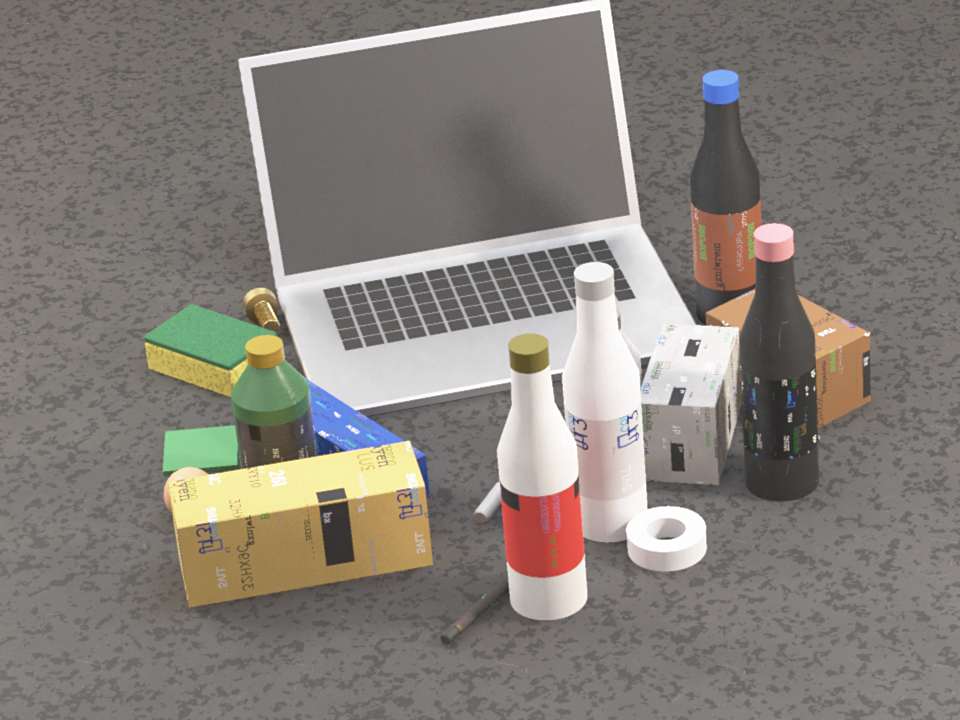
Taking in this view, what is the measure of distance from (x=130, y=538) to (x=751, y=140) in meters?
0.826

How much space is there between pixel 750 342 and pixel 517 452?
0.772 feet

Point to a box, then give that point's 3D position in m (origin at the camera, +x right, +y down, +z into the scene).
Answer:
(690, 403), at (0.169, 0.035, 2.624)

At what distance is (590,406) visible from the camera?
253.6cm

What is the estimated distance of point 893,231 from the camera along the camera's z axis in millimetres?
2990

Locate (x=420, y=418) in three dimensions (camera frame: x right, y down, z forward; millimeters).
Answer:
(-51, 50, 2779)

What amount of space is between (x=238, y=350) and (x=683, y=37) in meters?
0.753

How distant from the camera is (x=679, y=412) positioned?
2.628 m

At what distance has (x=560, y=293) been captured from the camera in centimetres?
291.5

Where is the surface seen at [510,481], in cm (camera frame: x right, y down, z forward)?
(2.3, 9.1, 246.1)

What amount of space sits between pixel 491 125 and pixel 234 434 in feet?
1.338

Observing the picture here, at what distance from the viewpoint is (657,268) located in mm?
2942

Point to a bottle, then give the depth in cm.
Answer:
(778, 377), 256.9 cm

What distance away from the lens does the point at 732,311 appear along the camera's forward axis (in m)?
2.757

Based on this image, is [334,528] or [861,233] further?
[861,233]

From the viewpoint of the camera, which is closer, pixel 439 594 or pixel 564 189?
pixel 439 594

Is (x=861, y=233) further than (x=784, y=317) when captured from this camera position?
Yes

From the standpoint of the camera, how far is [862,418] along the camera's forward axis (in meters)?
2.726

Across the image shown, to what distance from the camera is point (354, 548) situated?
256.9cm
